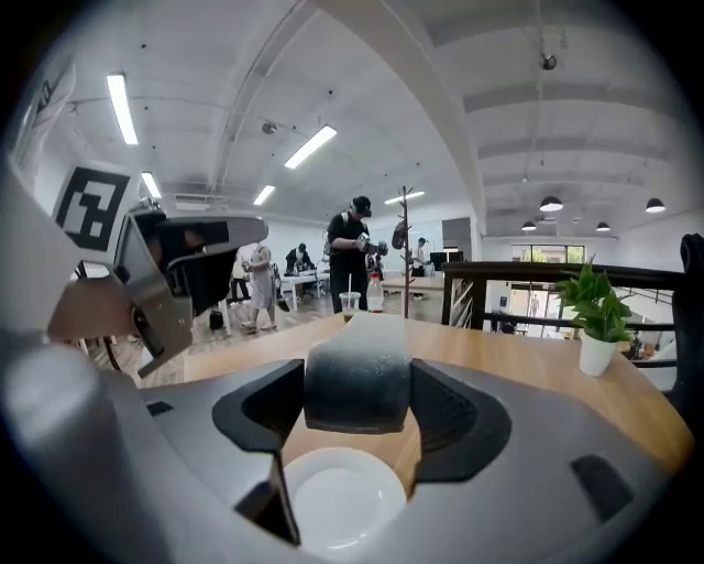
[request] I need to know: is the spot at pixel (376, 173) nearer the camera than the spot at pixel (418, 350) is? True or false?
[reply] False.
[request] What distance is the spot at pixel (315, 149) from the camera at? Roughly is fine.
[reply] 2.2 m.
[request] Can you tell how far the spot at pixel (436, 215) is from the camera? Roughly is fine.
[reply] 5.5 m.
